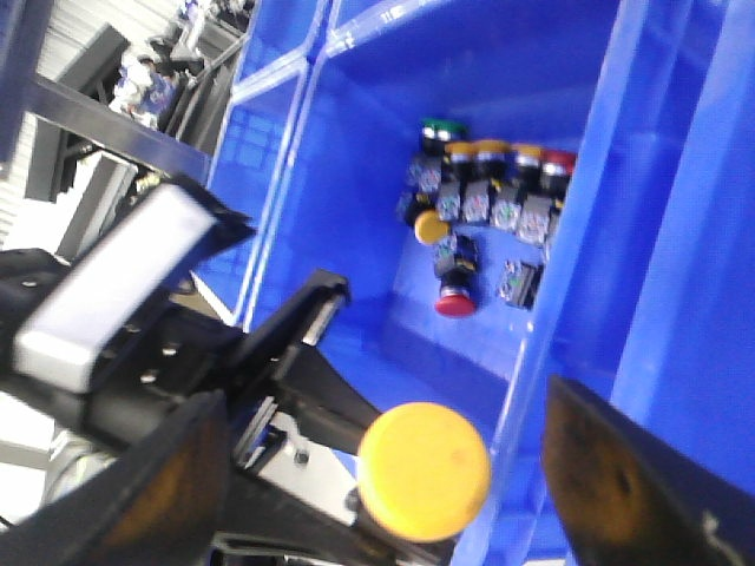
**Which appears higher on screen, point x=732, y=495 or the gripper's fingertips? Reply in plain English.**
The gripper's fingertips are higher in the 2D image.

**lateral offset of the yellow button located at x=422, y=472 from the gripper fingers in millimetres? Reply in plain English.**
Maybe 11 mm right.

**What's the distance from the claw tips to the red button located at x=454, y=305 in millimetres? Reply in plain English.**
413 mm, roughly.

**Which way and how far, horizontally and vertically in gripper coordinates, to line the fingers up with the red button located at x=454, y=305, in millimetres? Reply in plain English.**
The gripper should go 71 mm right and 144 mm down.

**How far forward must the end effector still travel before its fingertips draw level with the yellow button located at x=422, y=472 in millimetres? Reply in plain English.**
Roughly 35 mm ahead of the tips.

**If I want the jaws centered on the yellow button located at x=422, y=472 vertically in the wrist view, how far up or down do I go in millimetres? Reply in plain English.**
Looks like 40 mm down.

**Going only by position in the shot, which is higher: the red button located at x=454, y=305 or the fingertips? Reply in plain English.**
In the shot, the red button located at x=454, y=305 appears higher than the fingertips.

